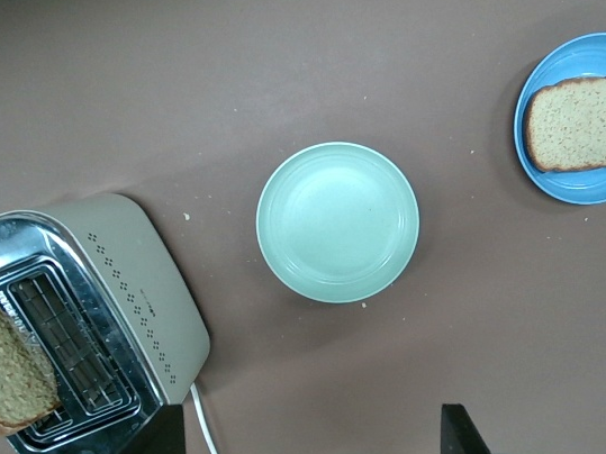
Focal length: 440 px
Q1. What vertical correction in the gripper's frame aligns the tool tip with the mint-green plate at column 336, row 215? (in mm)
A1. 70 millimeters up

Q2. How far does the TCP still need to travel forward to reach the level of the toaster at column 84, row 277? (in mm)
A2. 213 millimeters

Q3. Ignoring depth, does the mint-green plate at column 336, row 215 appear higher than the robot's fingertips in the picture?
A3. yes

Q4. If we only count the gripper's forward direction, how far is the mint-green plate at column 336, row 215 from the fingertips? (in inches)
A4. 15.4 inches

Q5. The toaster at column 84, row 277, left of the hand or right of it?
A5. left

